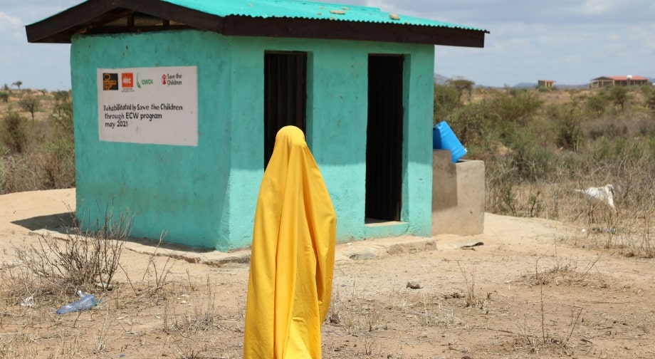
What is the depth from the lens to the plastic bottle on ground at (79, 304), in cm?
687.1
